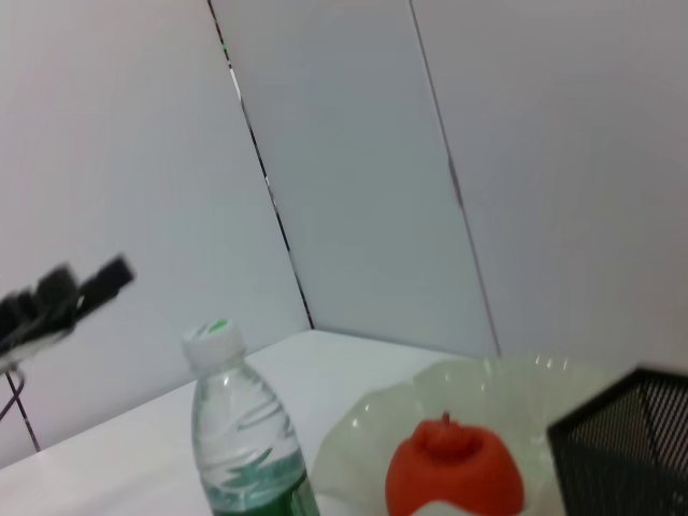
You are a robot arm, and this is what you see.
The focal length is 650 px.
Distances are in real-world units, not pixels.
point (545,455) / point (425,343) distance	30.3 cm.
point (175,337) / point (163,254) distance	11.6 cm.
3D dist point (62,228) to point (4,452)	28.5 cm.
